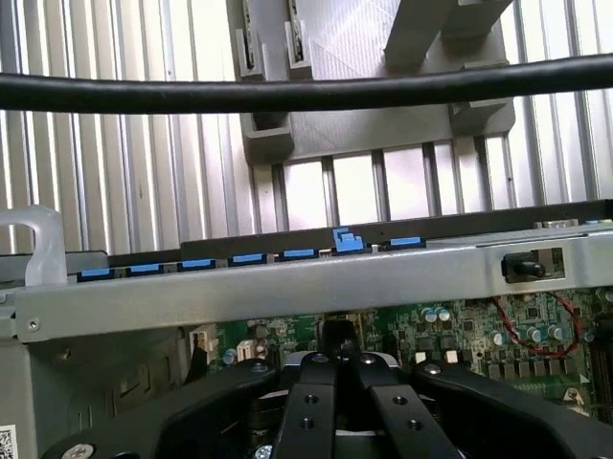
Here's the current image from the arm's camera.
The picture puts pixel (x=310, y=272) at a depth of 0.122 metres.
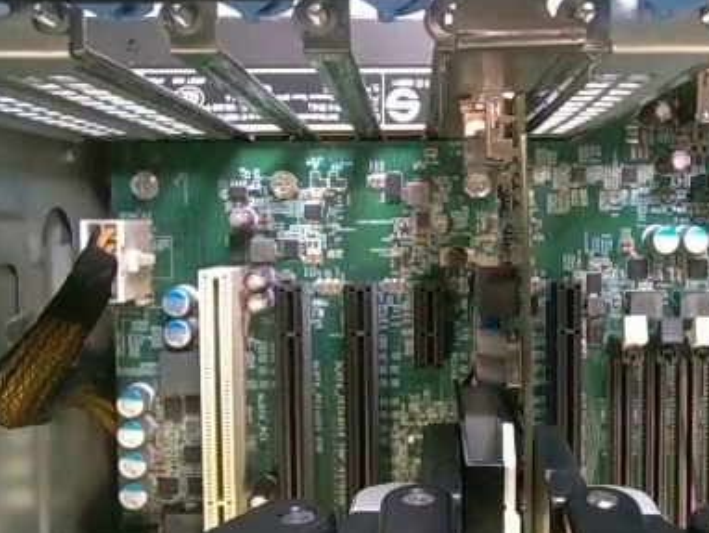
The picture puts pixel (x=626, y=104) at a depth of 0.155 metres.
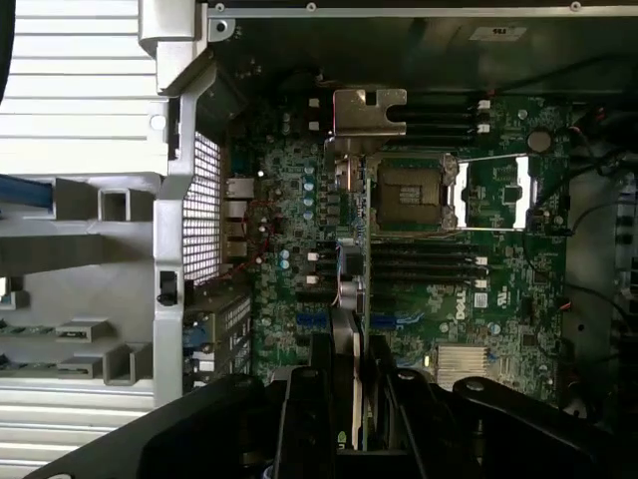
The picture puts pixel (x=53, y=240) at a depth of 0.328 metres.
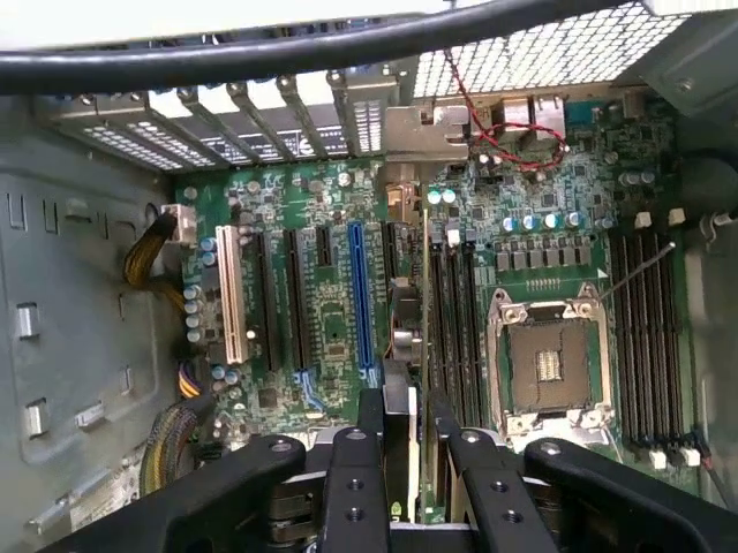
The picture puts the motherboard at pixel (x=336, y=324) at a depth of 0.294 metres.
